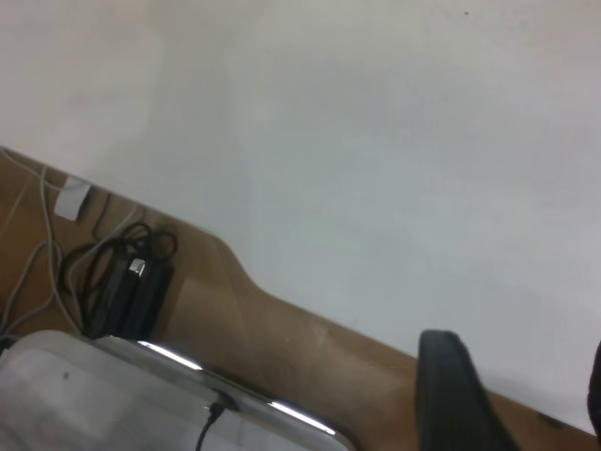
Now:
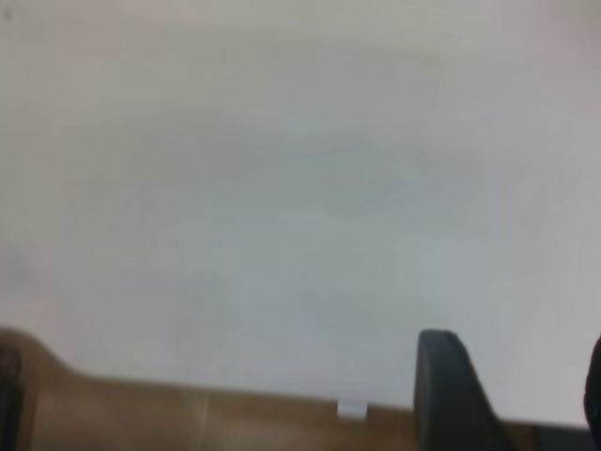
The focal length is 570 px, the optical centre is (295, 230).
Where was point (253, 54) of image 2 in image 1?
[495, 21]
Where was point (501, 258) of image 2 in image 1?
out of view
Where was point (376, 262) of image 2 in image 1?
[575, 274]
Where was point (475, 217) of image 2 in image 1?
out of view
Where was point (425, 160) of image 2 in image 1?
out of view
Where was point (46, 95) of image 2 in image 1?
[279, 27]
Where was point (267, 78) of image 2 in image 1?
[504, 49]
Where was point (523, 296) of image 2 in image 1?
out of view
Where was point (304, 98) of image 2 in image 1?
[541, 78]
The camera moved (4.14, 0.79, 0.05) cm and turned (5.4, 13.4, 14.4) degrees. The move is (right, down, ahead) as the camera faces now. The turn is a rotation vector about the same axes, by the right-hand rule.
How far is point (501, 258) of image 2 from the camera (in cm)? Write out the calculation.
Same point in image 1: out of view, so can't triangulate
Estimated depth ≈ 42.1 cm
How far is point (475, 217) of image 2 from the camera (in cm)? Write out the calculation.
Same point in image 1: out of view, so can't triangulate
Estimated depth ≈ 43.0 cm
